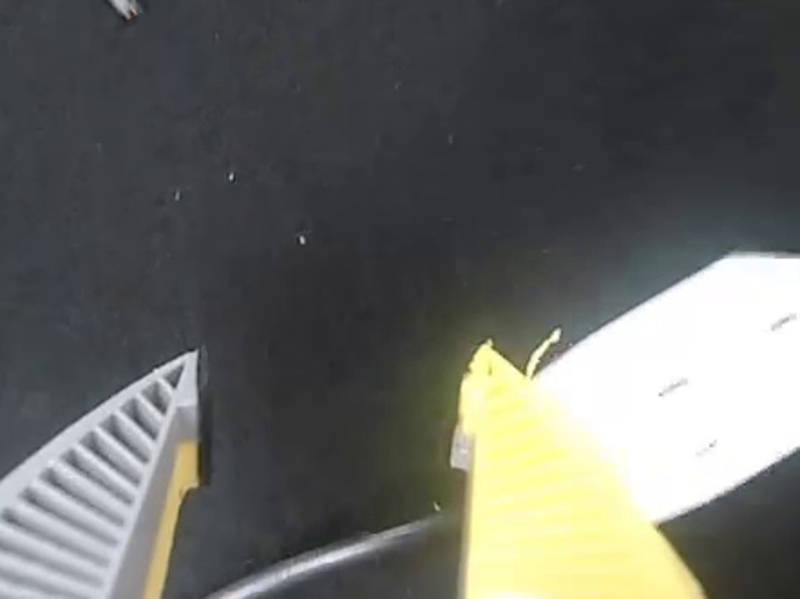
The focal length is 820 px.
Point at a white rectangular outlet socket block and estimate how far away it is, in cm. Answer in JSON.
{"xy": [717, 382], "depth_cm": 13.4}
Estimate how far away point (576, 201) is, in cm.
15.8
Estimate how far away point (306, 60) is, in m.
0.157
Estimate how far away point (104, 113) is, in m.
0.155
